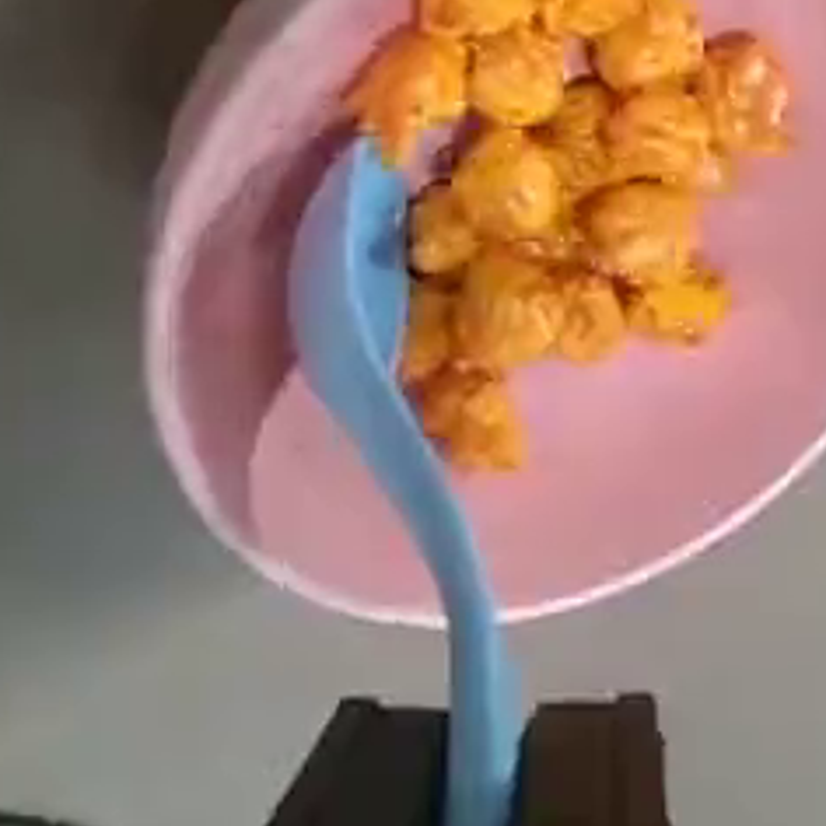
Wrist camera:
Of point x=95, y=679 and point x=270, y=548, point x=95, y=679 is lower.
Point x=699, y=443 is 45mm above the table.
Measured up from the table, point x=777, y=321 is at 40mm.
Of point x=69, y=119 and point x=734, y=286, point x=69, y=119 is lower.
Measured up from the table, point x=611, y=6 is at 25mm.
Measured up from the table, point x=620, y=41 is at 23mm.
